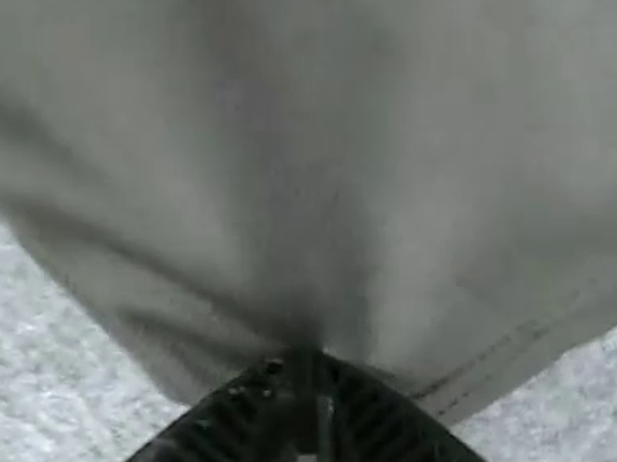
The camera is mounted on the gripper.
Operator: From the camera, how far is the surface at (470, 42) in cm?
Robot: 11.6 cm.
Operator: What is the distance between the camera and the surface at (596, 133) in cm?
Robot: 11.8 cm.
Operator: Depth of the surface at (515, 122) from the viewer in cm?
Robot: 11.9 cm.
